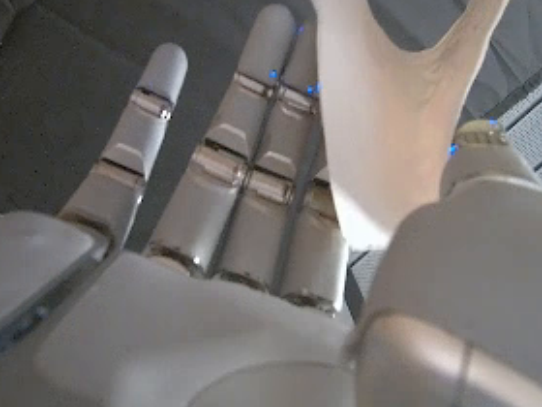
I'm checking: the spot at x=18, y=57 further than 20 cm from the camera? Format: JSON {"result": true}
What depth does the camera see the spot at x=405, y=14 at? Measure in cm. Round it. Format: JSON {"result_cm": 67}
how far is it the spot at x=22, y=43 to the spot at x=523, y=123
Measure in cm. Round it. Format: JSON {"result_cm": 140}
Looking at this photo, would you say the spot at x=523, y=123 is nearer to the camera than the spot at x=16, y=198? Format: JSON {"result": false}
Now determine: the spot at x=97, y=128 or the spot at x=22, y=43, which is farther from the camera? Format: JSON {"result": "spot at x=97, y=128"}
